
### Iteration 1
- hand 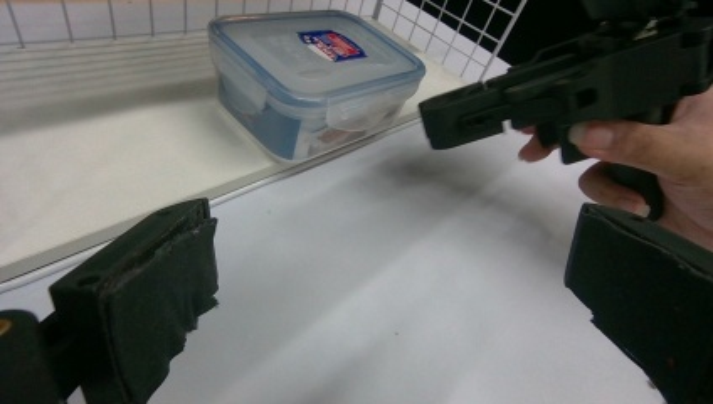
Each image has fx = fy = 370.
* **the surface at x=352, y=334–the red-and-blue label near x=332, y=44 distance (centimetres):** 17.4
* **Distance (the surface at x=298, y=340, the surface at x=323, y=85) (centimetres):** 13.0
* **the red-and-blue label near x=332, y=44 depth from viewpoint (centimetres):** 23.2

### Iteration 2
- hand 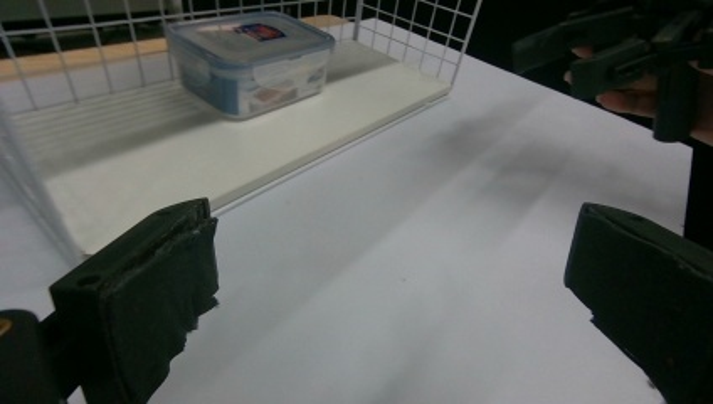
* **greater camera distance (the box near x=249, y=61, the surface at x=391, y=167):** surface at x=391, y=167
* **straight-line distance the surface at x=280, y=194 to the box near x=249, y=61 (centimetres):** 10.1
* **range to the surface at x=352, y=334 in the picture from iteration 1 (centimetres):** 17.5
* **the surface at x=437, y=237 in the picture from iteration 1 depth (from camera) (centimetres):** 23.7
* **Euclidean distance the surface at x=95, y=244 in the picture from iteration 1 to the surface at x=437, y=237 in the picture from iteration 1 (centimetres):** 18.5
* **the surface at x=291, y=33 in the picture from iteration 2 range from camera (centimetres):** 32.3
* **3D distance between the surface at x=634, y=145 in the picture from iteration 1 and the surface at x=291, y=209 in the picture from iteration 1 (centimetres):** 18.1
